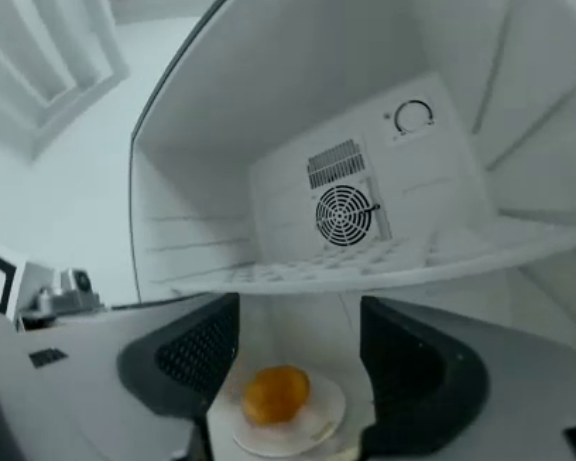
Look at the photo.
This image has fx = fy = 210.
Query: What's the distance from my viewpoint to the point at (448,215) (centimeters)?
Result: Around 19.4 centimeters.
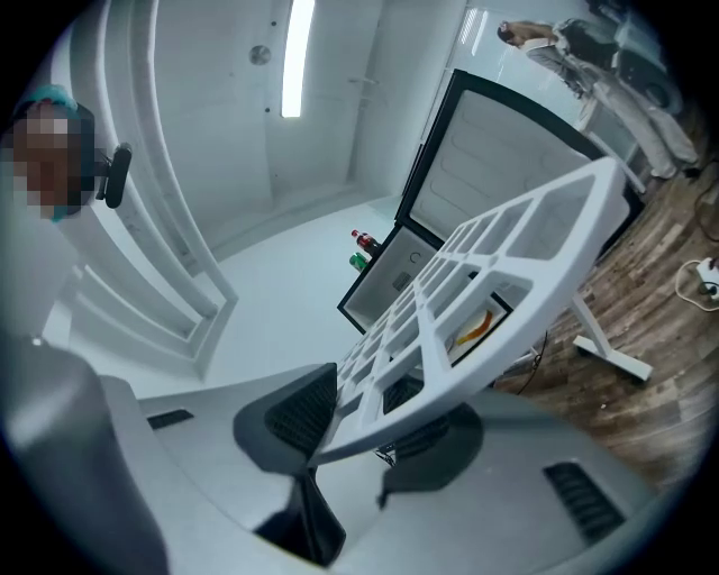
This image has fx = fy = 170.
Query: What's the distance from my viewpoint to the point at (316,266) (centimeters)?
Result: Around 152.0 centimeters.
